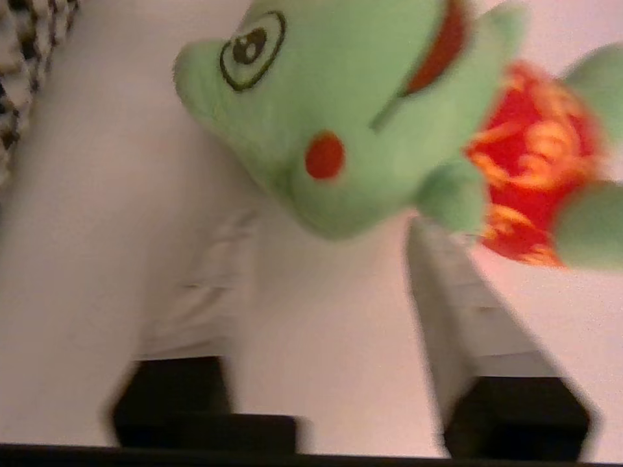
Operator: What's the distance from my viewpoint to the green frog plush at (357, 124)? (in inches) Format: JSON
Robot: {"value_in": 5.3}
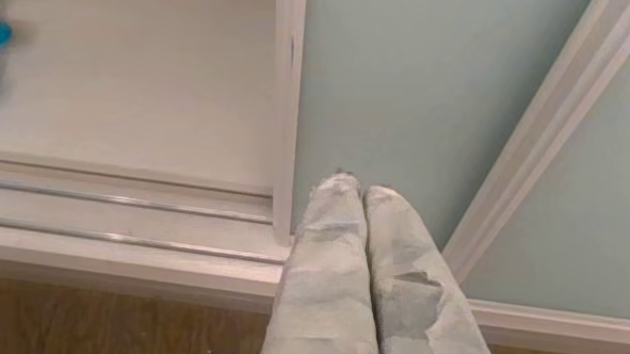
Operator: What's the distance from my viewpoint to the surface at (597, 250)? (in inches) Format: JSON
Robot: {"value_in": 20.3}
